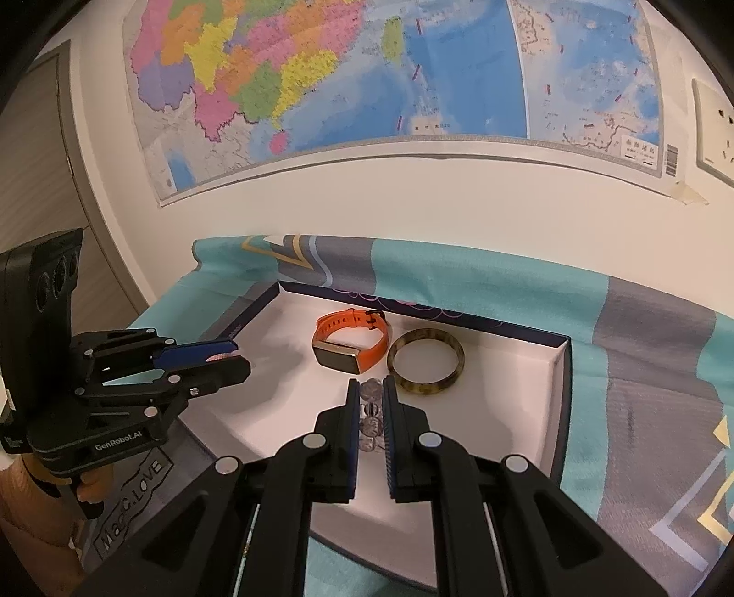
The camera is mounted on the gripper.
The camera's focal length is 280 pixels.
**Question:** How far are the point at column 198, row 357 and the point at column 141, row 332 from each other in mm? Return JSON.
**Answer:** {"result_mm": 56}

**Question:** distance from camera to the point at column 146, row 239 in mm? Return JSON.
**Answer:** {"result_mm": 745}

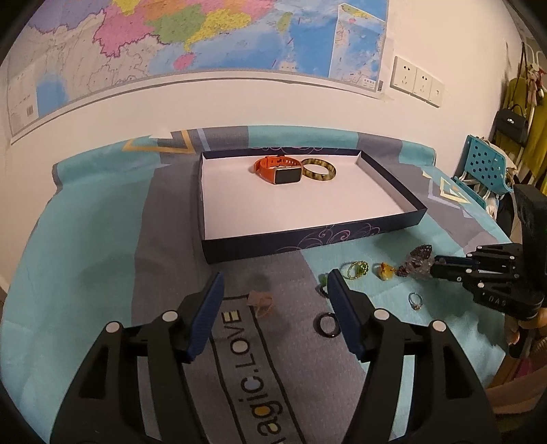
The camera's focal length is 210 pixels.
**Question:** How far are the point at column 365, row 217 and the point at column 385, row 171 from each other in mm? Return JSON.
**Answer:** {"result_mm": 125}

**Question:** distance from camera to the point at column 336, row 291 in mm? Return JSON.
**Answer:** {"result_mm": 99}

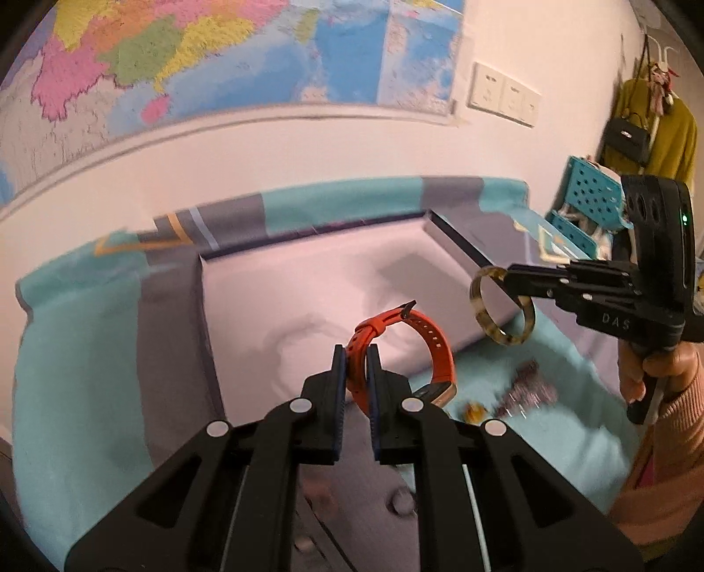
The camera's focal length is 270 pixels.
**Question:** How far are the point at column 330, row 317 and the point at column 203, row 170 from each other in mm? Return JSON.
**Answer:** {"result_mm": 230}

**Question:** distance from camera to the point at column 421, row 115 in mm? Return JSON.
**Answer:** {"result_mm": 347}

